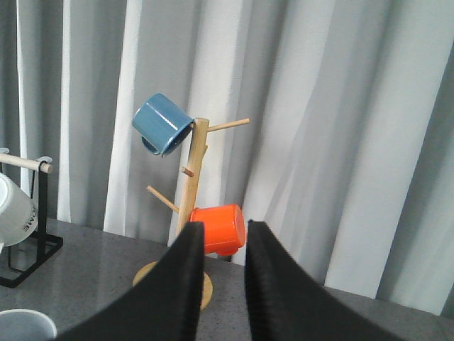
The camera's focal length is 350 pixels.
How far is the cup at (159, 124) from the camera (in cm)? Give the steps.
True span ~ 7.6 cm
Edges: (140, 108), (180, 142)
Span in the image = sqrt((180 - 140)**2 + (142 - 108)**2) = 52 px
Distance from the camera = focal length * true span / span in the image = 350 * 7.6 / 52 = 51.2 cm
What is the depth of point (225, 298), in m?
0.587
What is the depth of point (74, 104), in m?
0.650
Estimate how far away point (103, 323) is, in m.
0.060
